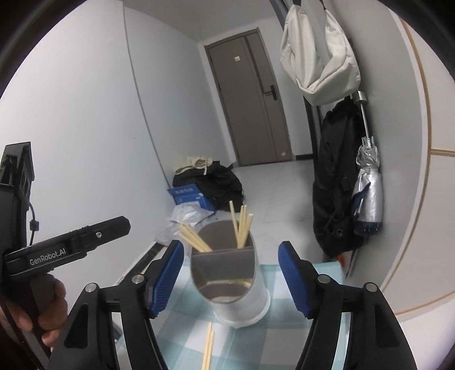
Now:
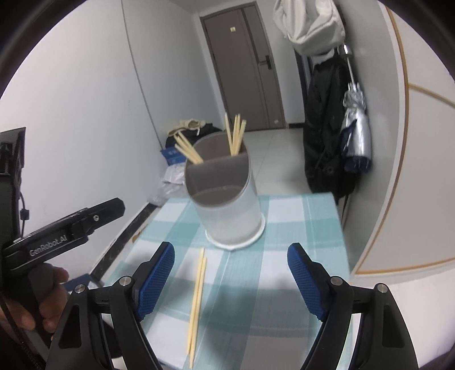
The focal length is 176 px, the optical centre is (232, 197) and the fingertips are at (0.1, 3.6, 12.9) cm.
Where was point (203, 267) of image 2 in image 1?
[211, 339]
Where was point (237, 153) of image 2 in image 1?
[244, 246]
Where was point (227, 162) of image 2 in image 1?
[233, 255]
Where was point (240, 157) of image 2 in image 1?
[246, 250]
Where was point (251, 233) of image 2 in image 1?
[257, 312]
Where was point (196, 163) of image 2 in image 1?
[202, 251]
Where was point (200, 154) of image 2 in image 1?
[206, 241]
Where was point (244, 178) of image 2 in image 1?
[251, 273]
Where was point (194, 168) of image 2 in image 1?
[200, 257]
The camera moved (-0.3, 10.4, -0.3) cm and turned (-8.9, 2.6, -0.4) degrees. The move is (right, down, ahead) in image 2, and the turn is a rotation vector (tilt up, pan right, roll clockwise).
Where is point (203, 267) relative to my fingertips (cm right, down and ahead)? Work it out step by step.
Match in image 1: (211, 339)
Lens distortion: too large to triangulate
Depth ≈ 28.3 cm
Right of the camera ≈ -4.9 cm
Down from the camera ≈ 12.0 cm
Offset = (right, down, depth) - fingertips = (-4.9, 12.0, 28.3) - (0.1, 3.6, 12.9) = (-5.0, 8.4, 15.4) cm
Between the fingers? no
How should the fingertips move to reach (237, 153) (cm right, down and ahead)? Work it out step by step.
Match in image 1: (244, 246)
Lens distortion: small
Without the rotation = (244, 246) rotated by (8.9, -2.6, 0.4) degrees = (236, 218)
Parallax in y = 218 - 153 = 65 px
Pixels from centre = 218 - 197 = 21 px
Depth = (focal length · move down - pixels from centre · move ahead) / parallax = (176 · 10.4 - 21 · (-0.3)) / 65 = (1830.4 - (-6.3)) / 65 = 1836.7 / 65 = 28.3 cm
Right of the camera ≈ 1.0 cm
Down from the camera ≈ -7.2 cm
Offset = (right, down, depth) - fingertips = (1.0, -7.2, 28.3) - (0.1, 3.6, 12.9) = (0.9, -10.8, 15.4) cm
Between the fingers? no
